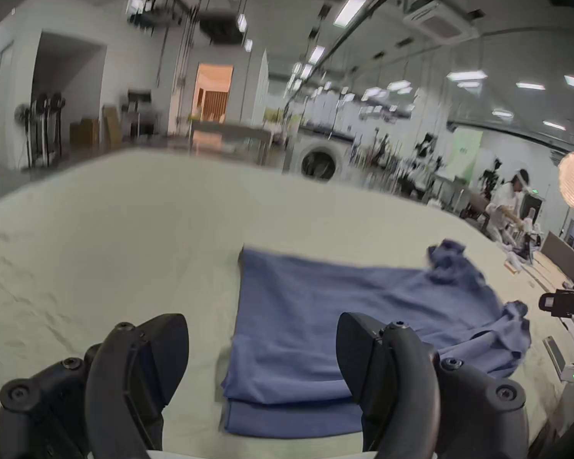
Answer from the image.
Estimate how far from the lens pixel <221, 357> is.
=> 20.0 cm
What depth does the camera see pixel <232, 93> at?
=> 570.1 cm
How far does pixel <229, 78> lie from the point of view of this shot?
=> 545.9 cm
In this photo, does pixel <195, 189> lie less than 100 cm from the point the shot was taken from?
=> Yes
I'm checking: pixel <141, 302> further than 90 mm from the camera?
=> Yes
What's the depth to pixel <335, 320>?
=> 28.4 cm
